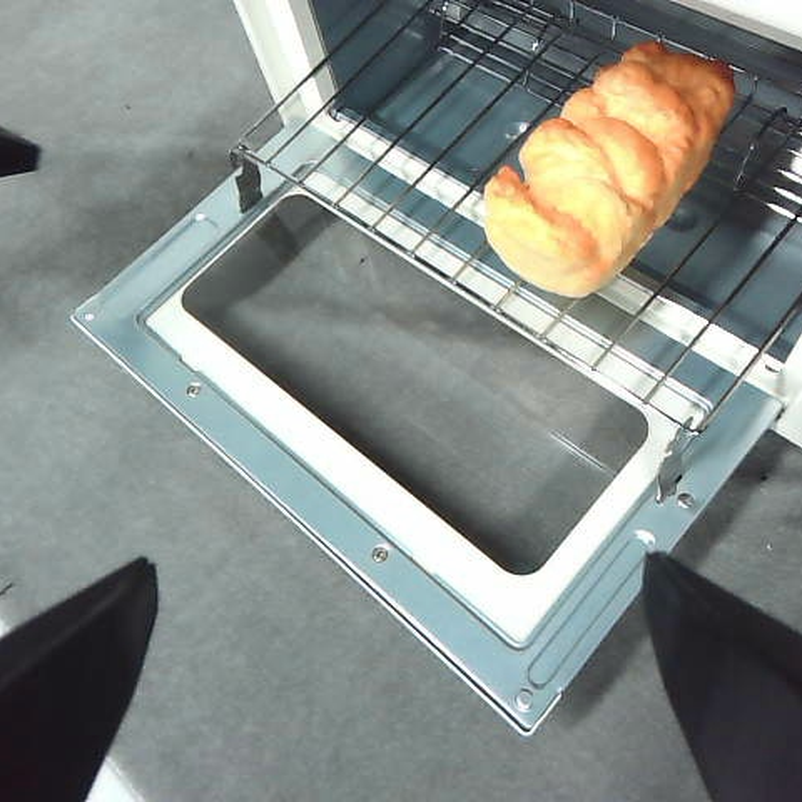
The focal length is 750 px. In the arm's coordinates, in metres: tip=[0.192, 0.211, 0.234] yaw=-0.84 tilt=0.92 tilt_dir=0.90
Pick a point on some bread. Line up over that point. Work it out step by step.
Bread: at (604, 159)
Spot straight below the gripper: (511, 740)
Error right in the image ~ 0.055 m
Error up in the image ~ 0.166 m
Image right, in the arm's axes = (cos(yaw), sin(yaw)) = (cos(-0.84), sin(-0.84)) = (0.667, -0.745)
Image up, in the arm's axes = (-sin(yaw), cos(yaw)) = (0.745, 0.667)
Move = error right * image right + error up * image up = 0.055 * (0.667, -0.745) + 0.166 * (0.745, 0.667) = (0.160, 0.070) m
Target = tip + move = (0.192, 0.211) + (0.160, 0.070) = (0.352, 0.281) m
Distance to move = sqrt(0.160**2 + 0.070**2) = 0.175 m
Lined up before moving (within 0.02 m)? 0.175 >= 0.02, so no
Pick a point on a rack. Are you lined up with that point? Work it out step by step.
Rack: at (483, 114)
Spot straight below the gripper: (511, 740)
Error right in the image ~ 0.010 m (measured parallel to the ground, though from here the point appears left of the landing spot)
Error up in the image ~ 0.323 m
Image right, in the arm's axes = (cos(yaw), sin(yaw)) = (cos(-0.84), sin(-0.84)) = (0.667, -0.745)
Image up, in the arm's axes = (-sin(yaw), cos(yaw)) = (0.745, 0.667)
Move = error right * image right + error up * image up = 0.010 * (0.667, -0.745) + 0.323 * (0.745, 0.667) = (0.247, 0.208) m
Target = tip + move = (0.192, 0.211) + (0.247, 0.208) = (0.439, 0.419) m
Distance to move = sqrt(0.247**2 + 0.208**2) = 0.323 m
Lined up (within 0.02 m)? 0.323 >= 0.02, so no
